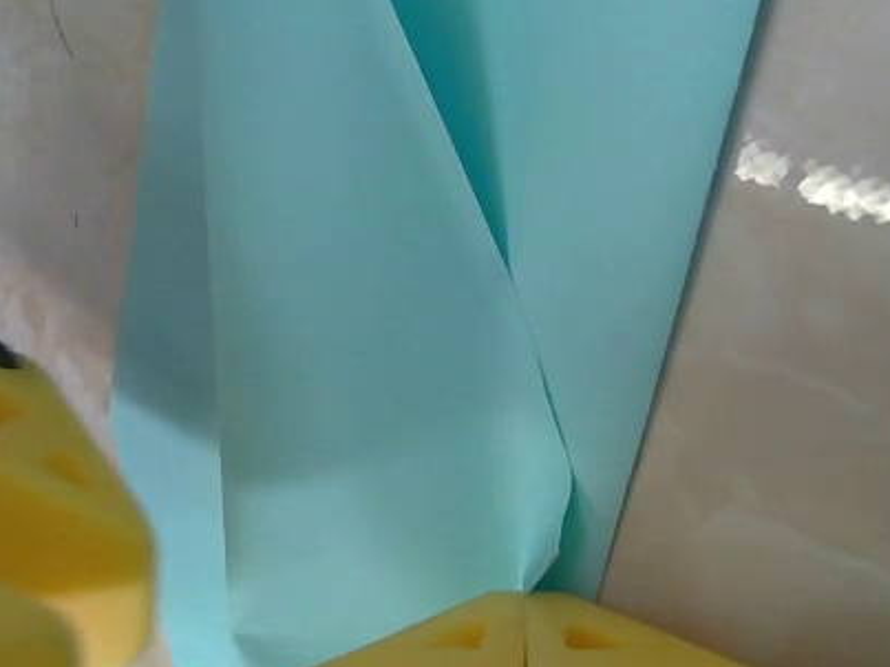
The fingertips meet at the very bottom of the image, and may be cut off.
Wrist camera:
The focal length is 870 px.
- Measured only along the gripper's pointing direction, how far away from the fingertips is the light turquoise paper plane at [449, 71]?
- 23 millimeters
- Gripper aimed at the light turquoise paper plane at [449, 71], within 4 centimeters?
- nope
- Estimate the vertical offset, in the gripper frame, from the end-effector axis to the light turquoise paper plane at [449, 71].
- up by 55 millimeters
